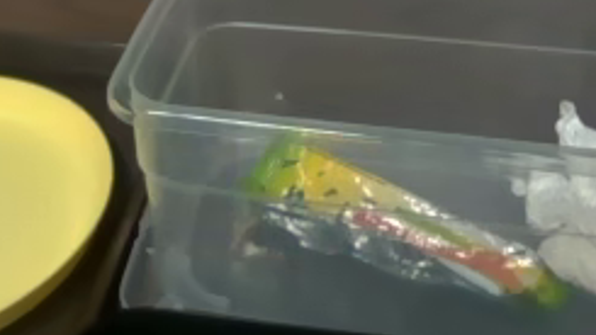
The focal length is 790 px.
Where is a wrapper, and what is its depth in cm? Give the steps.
Pixel: (336, 205)
Edges: (254, 169), (518, 295)
Span in pixels = √((518 - 254)² + (295 - 169)²) = 293 px
True span ≈ 10.5 cm
Depth = focal length · true span / span in pixels = 790 · 10.5 / 293 = 28.3 cm
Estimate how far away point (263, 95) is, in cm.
37.8
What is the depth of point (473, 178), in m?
0.255
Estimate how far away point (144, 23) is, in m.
0.300
